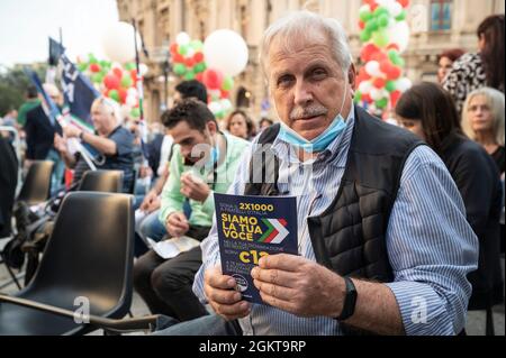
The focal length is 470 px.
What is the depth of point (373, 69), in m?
6.816
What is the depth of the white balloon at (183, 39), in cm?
837.5
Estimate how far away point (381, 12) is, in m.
6.602
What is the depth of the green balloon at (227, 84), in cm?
783.6
